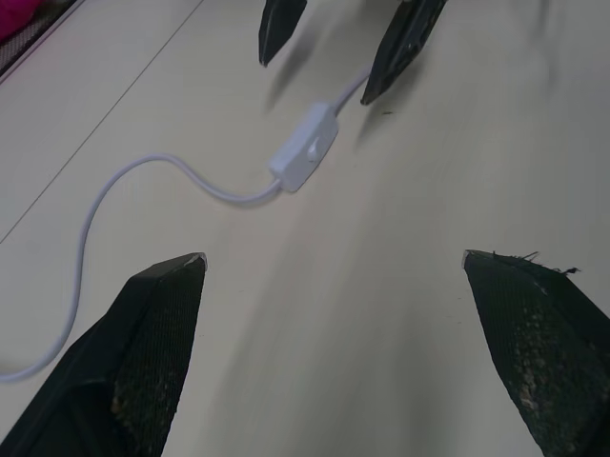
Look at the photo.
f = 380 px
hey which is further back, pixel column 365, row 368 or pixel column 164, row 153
Pixel column 164, row 153.
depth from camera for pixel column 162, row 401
2.8 in.
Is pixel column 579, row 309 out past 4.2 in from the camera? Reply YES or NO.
NO.
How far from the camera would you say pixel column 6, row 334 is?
9.8 in.
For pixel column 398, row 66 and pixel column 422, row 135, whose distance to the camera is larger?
Pixel column 422, row 135.
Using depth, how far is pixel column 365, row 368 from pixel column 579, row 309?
5.1 in.
